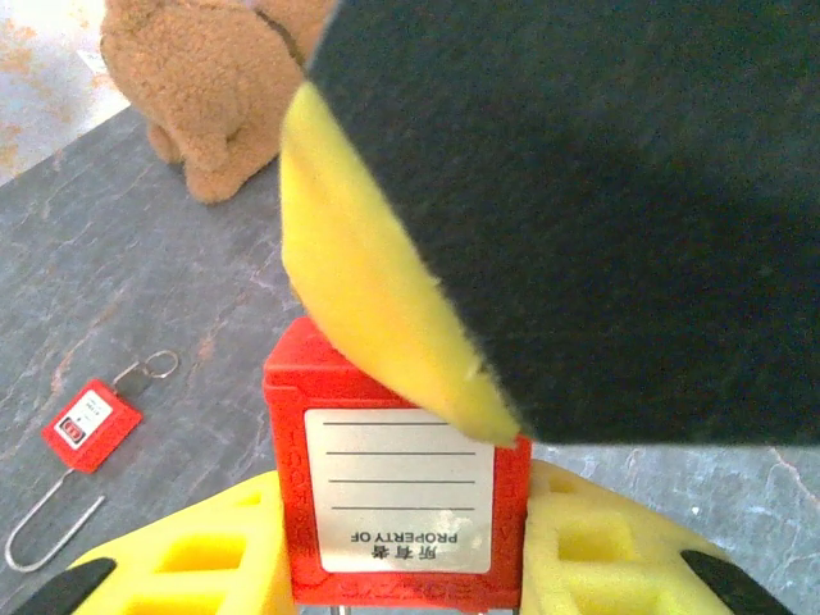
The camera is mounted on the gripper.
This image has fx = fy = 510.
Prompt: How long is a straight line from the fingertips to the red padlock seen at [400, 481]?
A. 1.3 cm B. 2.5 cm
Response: B

